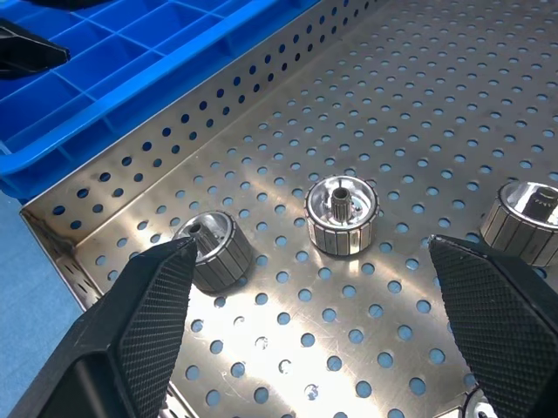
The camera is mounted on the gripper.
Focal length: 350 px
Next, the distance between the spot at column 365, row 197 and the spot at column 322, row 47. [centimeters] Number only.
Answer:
18.5
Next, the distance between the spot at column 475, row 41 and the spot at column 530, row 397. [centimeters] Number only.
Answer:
31.6
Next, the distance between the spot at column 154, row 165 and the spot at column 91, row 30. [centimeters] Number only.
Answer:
17.6
